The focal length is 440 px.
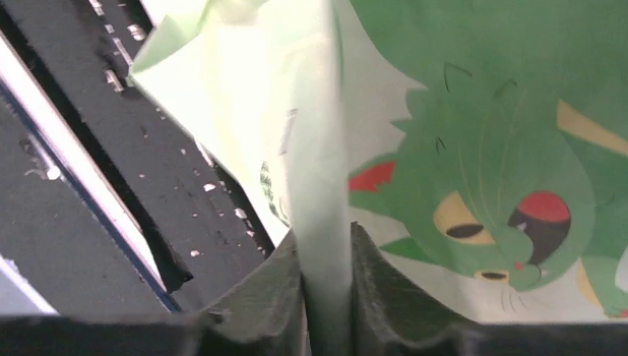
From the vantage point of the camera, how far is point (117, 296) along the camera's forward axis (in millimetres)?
223

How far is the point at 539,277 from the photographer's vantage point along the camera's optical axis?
0.16 meters

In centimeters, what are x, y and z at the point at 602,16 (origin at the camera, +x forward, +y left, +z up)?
(10.6, -7.2, 4.0)

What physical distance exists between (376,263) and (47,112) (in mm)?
144

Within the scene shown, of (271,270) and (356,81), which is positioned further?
(356,81)

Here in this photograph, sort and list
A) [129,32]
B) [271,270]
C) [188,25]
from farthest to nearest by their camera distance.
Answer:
[129,32]
[188,25]
[271,270]

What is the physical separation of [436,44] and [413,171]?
4.4cm

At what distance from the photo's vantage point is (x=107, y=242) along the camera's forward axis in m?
0.20

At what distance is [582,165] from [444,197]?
1.73 inches

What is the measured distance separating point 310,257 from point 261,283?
2.0cm

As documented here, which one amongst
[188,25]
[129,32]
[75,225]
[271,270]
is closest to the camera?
[271,270]

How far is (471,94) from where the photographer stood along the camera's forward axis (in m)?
0.13

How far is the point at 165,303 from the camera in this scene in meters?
0.23

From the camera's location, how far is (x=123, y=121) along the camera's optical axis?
0.17 m

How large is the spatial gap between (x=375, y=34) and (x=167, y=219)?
0.12 m

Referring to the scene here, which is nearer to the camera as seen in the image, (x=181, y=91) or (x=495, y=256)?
(x=181, y=91)

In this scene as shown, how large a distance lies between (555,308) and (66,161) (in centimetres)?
20.5

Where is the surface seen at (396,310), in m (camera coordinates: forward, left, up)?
(0.076, -0.015, -0.023)

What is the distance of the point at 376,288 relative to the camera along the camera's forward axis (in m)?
0.09

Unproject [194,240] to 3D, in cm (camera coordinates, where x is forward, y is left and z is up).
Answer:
(20.2, 5.4, -2.8)

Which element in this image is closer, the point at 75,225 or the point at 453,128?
the point at 453,128

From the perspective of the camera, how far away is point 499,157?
137 mm

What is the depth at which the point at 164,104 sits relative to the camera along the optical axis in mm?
147
